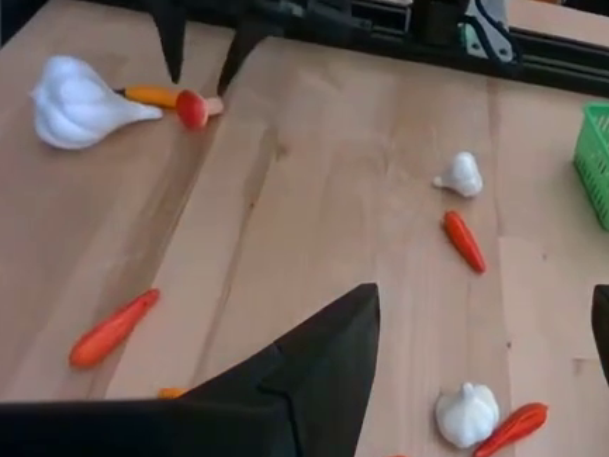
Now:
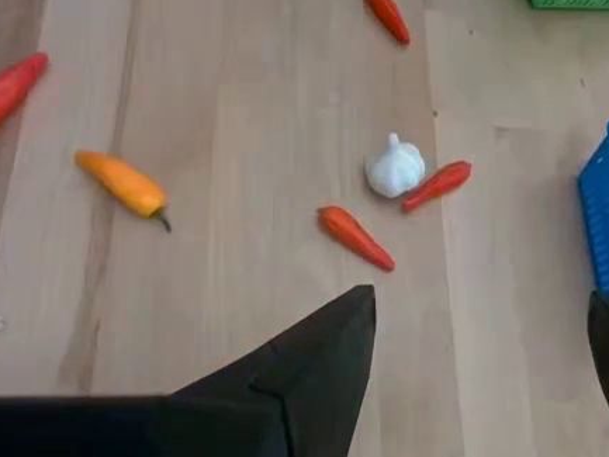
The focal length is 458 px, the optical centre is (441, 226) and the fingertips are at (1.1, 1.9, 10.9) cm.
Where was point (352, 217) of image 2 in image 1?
out of view
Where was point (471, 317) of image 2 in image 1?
out of view
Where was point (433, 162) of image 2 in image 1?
[507, 403]
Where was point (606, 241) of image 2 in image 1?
out of view
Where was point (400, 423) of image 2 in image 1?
out of view
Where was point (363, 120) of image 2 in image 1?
[435, 353]
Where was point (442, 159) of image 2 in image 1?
[516, 399]
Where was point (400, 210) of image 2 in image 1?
out of view
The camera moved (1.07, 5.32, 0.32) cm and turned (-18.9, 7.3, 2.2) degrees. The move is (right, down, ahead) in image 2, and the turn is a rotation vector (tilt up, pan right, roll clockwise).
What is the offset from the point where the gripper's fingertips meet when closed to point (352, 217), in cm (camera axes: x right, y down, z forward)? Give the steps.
In image 1: out of view, so can't triangulate
Depth ~ 27.4 cm
Right of the camera = (x - centre x) * depth / focal length = (352 - 441) * 27.4 / 458 = -5.3 cm
Down from the camera = (y - centre y) * depth / focal length = (217 - 226) * 27.4 / 458 = -0.5 cm
Offset = (right, down, depth) - fingertips = (-5.3, -0.5, 27.4) - (1.1, 1.9, 10.9) = (-6.4, -2.4, 16.5) cm
If I closed now, would that point be between the fingertips? no
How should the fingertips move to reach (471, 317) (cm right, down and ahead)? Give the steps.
In image 1: out of view, so can't triangulate
Depth ~ 28.8 cm
Right of the camera = (x - centre x) * depth / focal length = (471 - 441) * 28.8 / 458 = 1.9 cm
Down from the camera = (y - centre y) * depth / focal length = (317 - 226) * 28.8 / 458 = 5.7 cm
Offset = (right, down, depth) - fingertips = (1.9, 5.7, 28.8) - (1.1, 1.9, 10.9) = (0.8, 3.8, 17.9) cm
If I closed now, would that point be between the fingertips? no
